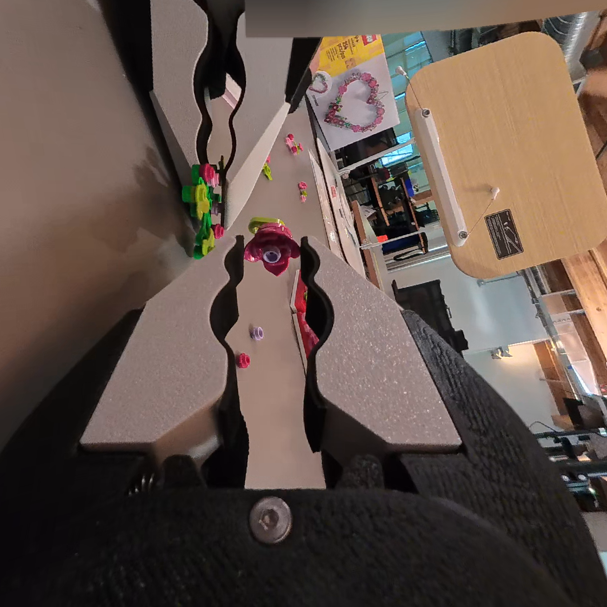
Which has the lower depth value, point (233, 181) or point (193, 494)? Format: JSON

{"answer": "point (193, 494)"}

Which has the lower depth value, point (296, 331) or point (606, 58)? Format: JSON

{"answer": "point (296, 331)"}

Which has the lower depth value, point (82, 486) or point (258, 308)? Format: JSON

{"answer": "point (82, 486)"}

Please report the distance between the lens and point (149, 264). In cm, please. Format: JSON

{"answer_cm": 13.3}

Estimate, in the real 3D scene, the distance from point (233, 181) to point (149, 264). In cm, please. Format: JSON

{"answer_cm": 5.4}

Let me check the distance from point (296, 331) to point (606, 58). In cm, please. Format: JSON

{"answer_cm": 586.8}

